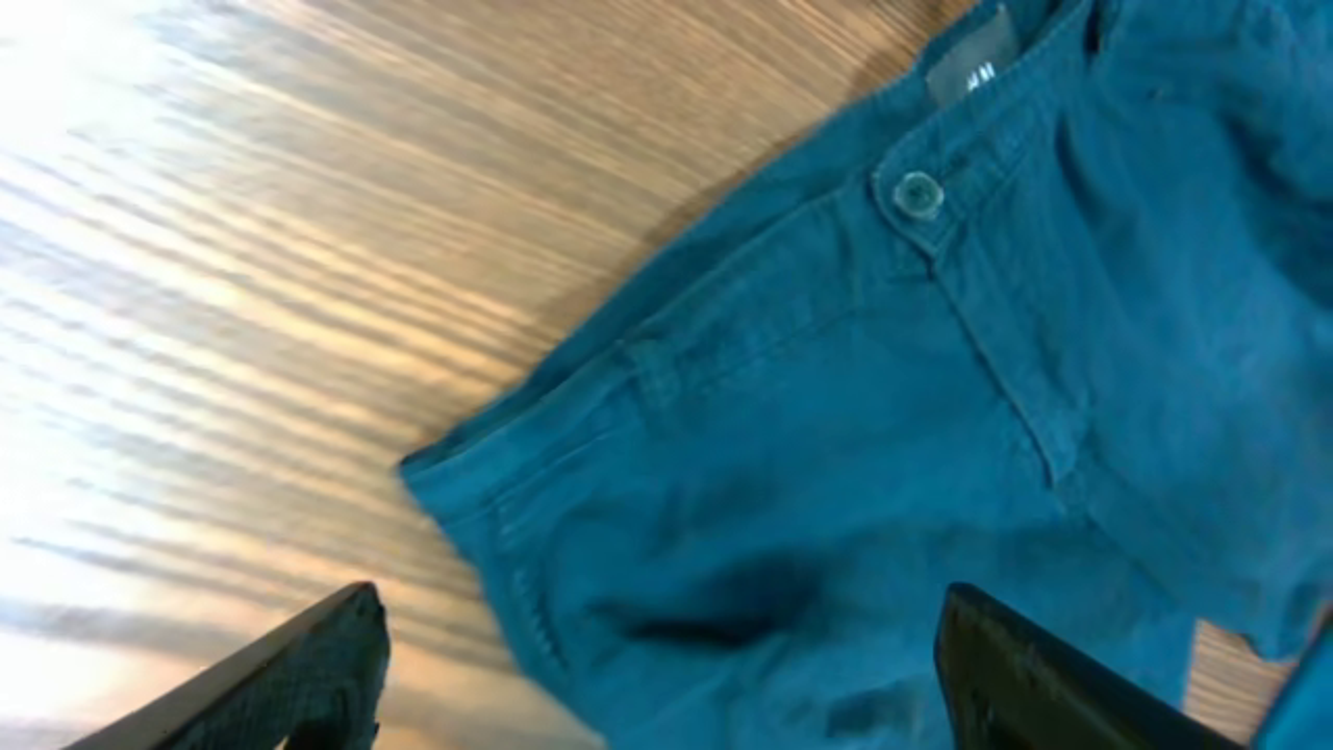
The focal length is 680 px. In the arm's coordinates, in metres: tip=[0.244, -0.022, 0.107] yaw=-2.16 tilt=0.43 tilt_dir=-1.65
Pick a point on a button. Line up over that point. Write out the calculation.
Button: pixel (919, 194)
Where the gripper would land: (514, 394)
Gap right in the image ≈ 0.142 m
Gap up in the image ≈ 0.061 m
Image right, in the arm's axes = (cos(yaw), sin(yaw)) = (cos(-2.16), sin(-2.16)) = (-0.556, -0.831)
Image up, in the arm's axes = (-sin(yaw), cos(yaw)) = (0.831, -0.556)
Move = gap right × image right + gap up × image up = 0.142 × (-0.556, -0.831) + 0.061 × (0.831, -0.556) = (-0.028, -0.152) m
Target = tip + move = (0.244, -0.022) + (-0.028, -0.152) = (0.216, -0.174) m
Distance to move = √((-0.028)² + (-0.152)²) = 0.155 m
Lined up before moving (within 0.02 m)? 0.155 ≥ 0.02, so no
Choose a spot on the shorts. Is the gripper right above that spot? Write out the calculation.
Shorts: pixel (961, 367)
Where the gripper would land: (514, 394)
Gap right in the image ≈ 0.171 m
Gap up in the image ≈ -0.004 m
Image right, in the arm's axes = (cos(yaw), sin(yaw)) = (cos(-2.16), sin(-2.16)) = (-0.556, -0.831)
Image up, in the arm's axes = (-sin(yaw), cos(yaw)) = (0.831, -0.556)
Move = gap right × image right + gap up × image up = 0.171 × (-0.556, -0.831) + (-0.004) × (0.831, -0.556) = (-0.098, -0.140) m
Target = tip + move = (0.244, -0.022) + (-0.098, -0.140) = (0.146, -0.162) m
Distance to move = √((-0.098)² + (-0.140)²) = 0.171 m
Lined up (within 0.02 m)? 0.171 ≥ 0.02, so no
